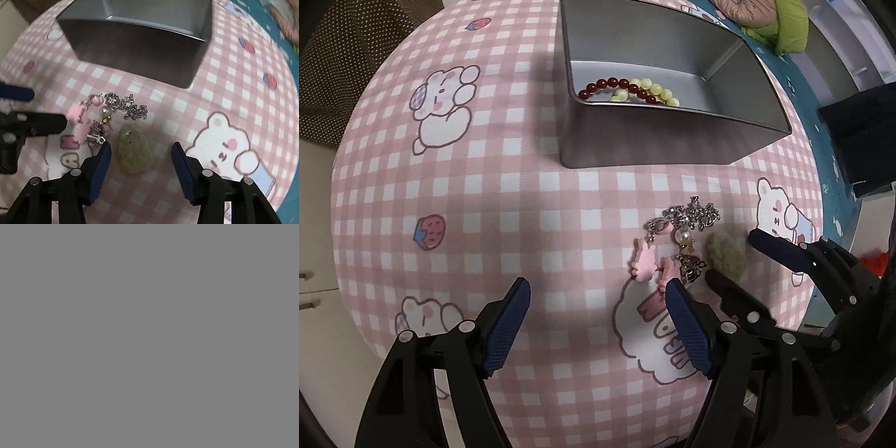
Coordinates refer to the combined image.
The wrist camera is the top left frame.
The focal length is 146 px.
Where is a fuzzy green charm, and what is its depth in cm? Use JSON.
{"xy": [135, 151], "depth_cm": 12.3}
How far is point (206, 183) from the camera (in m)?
0.067
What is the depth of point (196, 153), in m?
0.122
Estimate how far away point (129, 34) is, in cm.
10.1
